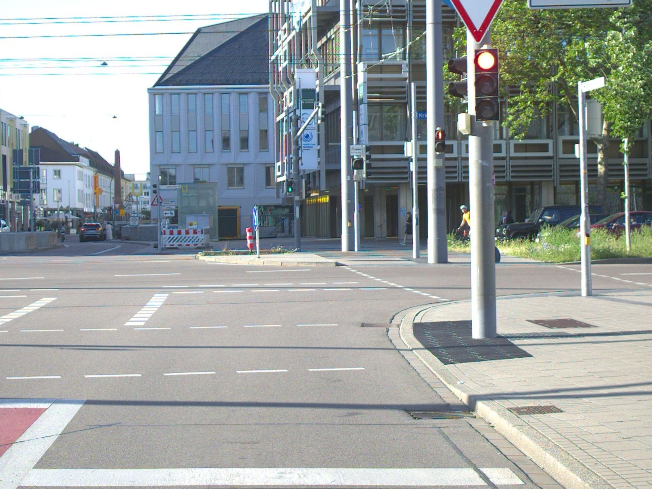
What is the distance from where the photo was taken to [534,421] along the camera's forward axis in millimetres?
9574

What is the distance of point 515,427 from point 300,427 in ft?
4.85

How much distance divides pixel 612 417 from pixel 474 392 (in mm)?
2060

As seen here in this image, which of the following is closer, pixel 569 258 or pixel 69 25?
pixel 569 258

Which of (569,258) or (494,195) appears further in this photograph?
(494,195)

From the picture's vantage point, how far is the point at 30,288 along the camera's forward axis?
1065 inches

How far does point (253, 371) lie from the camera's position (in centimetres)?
1318

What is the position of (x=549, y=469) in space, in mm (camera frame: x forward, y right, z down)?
(8349, 1333, 1330)

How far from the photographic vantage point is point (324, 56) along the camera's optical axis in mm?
73881

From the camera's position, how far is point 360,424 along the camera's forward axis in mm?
10073

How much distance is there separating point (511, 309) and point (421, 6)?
50.8 metres

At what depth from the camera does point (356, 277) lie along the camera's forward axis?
29805 millimetres

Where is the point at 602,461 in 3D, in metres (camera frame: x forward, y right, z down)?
(8.02, 1.58, 1.23)

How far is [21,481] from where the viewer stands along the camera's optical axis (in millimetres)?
7782

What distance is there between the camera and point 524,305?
857 inches

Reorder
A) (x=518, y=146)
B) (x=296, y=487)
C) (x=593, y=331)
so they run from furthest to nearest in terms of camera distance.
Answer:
(x=518, y=146), (x=593, y=331), (x=296, y=487)

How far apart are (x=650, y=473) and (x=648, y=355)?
6.12 m

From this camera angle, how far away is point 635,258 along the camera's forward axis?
34.1 meters

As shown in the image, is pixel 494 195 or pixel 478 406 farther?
pixel 494 195

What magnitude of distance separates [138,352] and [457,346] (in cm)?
350

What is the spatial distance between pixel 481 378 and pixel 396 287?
14119 millimetres

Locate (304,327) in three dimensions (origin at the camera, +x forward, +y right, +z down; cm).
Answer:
(1787, -27, 105)

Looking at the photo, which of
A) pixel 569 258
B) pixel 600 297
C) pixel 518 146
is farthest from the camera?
pixel 518 146
